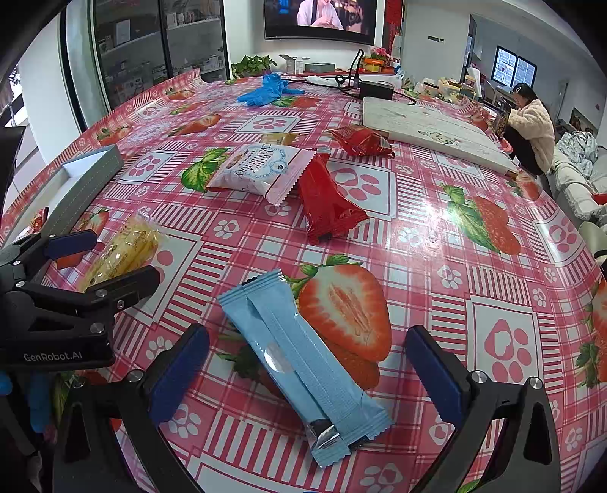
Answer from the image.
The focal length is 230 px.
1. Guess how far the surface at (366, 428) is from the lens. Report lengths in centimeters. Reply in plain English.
Looks like 7.7 centimetres.
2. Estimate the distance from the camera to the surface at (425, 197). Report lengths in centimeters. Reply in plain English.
Roughly 18.0 centimetres from the viewpoint.
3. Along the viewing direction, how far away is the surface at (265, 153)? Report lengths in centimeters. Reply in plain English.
It's 17.1 centimetres away.
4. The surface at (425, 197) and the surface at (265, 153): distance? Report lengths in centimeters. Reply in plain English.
Around 14.0 centimetres, point to point.
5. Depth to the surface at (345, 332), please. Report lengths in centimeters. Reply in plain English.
Roughly 11.5 centimetres.
